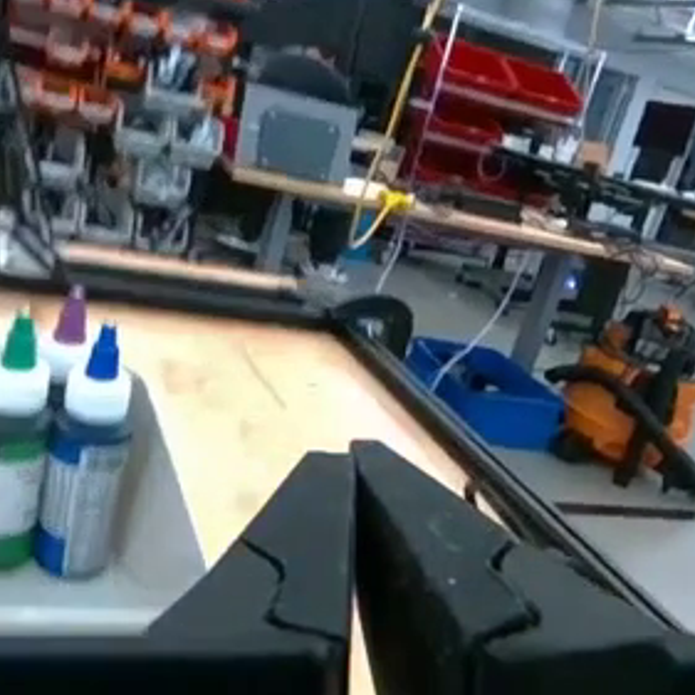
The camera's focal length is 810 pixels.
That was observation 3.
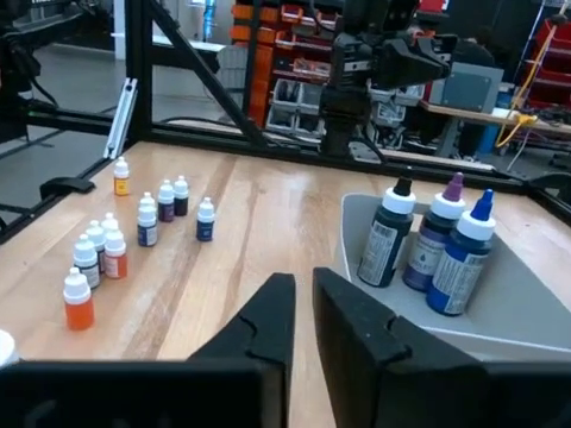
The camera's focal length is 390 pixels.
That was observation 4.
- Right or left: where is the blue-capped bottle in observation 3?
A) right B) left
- B
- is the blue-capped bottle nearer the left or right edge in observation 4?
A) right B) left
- A
